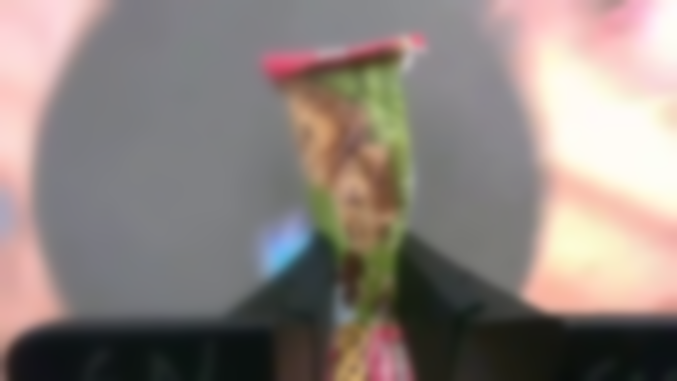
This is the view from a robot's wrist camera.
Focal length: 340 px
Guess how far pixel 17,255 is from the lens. about 10.2 inches
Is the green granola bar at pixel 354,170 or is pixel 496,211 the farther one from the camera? pixel 496,211
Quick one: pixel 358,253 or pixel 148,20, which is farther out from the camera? pixel 148,20
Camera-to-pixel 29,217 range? about 10.1 inches
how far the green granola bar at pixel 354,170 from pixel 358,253 about 0.8 inches
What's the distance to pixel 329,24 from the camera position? about 9.4 inches
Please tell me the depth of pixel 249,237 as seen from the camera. about 9.5 inches
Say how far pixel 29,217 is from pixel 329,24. about 10.5 inches
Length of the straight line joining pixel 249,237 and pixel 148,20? about 7.0 inches
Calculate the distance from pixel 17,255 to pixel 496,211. about 13.8 inches
